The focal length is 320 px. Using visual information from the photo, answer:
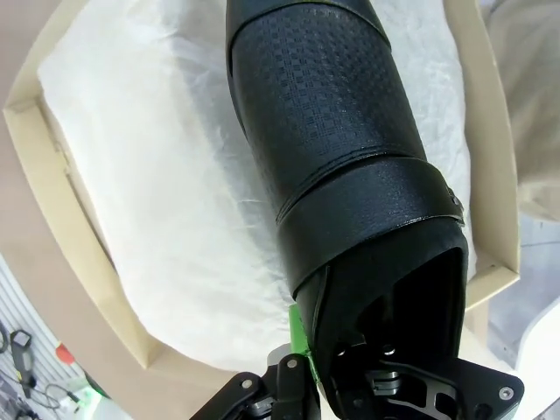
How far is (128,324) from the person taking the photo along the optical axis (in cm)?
32.9

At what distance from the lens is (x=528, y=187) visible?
338 millimetres

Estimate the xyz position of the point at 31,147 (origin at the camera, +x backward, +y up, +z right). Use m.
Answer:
(-0.239, 0.067, -0.248)

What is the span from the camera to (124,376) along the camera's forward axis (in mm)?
393

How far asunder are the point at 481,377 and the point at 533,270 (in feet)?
6.18

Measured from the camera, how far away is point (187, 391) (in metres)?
0.41

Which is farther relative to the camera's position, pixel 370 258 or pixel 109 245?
pixel 109 245

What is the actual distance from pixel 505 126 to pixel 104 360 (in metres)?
0.55

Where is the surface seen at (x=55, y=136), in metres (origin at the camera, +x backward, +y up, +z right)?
(-0.263, 0.081, -0.235)

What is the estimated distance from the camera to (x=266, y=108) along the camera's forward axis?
0.11 metres

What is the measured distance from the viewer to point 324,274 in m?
0.09

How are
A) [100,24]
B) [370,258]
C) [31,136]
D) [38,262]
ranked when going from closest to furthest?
[370,258]
[100,24]
[31,136]
[38,262]

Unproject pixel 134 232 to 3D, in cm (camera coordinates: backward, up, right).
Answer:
(-26.6, -1.5, -13.3)

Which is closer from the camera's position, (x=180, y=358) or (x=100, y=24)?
(x=100, y=24)

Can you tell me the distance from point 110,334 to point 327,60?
0.42 metres

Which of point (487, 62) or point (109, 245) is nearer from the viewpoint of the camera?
point (487, 62)

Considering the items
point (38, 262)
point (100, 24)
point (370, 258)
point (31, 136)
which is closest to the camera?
point (370, 258)

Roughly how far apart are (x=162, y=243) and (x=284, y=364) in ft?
0.59

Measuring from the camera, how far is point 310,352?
101 mm

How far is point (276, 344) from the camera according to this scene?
236mm

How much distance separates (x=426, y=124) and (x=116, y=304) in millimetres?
358

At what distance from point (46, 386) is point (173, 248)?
0.73 meters

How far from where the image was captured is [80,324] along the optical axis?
1.169ft
